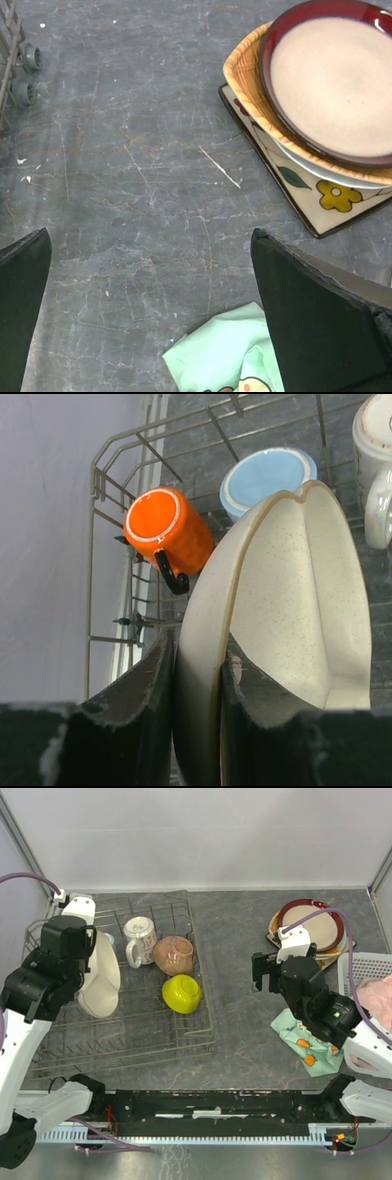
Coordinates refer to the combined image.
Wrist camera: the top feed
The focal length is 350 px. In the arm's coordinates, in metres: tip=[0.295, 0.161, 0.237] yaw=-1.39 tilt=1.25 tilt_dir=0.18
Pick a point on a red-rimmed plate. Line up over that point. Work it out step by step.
Red-rimmed plate: at (352, 82)
Going straight down, the gripper lands at: (153, 291)
Error right in the image ≈ 0.210 m
Error up in the image ≈ 0.206 m
Image right, in the arm's axes = (cos(yaw), sin(yaw)) = (cos(-1.39), sin(-1.39)) = (0.180, -0.984)
Image up, in the arm's axes = (-sin(yaw), cos(yaw)) = (0.984, 0.180)
Move = error right × image right + error up × image up = 0.210 × (0.180, -0.984) + 0.206 × (0.984, 0.180) = (0.241, -0.170) m
Goal = tip + move = (0.295, 0.161) + (0.241, -0.170) = (0.536, -0.009) m
Length of the move = √(0.241² + (-0.170)²) = 0.295 m
Lined up before moving (within 0.02 m)? 0.295 ≥ 0.02, so no
